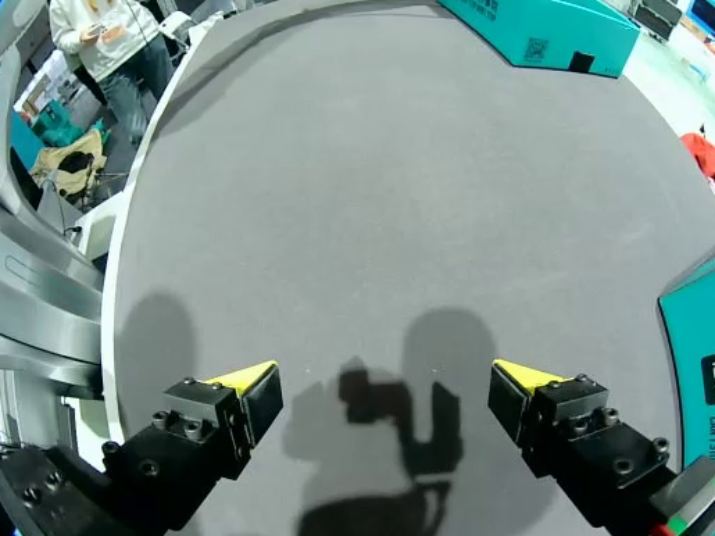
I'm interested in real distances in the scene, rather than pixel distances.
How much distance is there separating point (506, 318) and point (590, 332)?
8.8 cm

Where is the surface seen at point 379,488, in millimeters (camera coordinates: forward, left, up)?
(180, -12, -170)

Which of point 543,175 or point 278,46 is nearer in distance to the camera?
point 543,175

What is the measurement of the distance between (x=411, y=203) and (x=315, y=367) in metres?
0.17

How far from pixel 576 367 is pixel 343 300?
0.690 ft

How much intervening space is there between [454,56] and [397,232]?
338 millimetres

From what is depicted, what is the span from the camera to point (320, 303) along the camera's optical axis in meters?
0.24

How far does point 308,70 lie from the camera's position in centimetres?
37.9

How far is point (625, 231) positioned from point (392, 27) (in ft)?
1.70

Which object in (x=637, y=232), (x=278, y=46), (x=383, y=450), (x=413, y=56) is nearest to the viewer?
(x=383, y=450)

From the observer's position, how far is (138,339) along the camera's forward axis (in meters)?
0.25

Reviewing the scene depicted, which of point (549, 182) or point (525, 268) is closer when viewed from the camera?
point (525, 268)

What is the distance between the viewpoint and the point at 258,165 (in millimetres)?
310

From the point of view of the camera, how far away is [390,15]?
444 mm

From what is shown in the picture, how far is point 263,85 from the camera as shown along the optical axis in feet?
1.25

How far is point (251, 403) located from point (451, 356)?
16.9 cm

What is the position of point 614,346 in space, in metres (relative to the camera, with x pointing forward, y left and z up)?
(0.185, -0.232, -0.075)

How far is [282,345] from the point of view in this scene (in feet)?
0.77

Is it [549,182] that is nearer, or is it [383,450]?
[383,450]

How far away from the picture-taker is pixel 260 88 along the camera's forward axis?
1.242 ft

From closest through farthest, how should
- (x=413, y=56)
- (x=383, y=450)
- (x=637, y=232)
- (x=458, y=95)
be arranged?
(x=383, y=450) < (x=637, y=232) < (x=458, y=95) < (x=413, y=56)

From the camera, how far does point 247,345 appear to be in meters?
0.24

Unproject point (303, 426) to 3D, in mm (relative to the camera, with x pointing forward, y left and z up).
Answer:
(206, 45, -125)
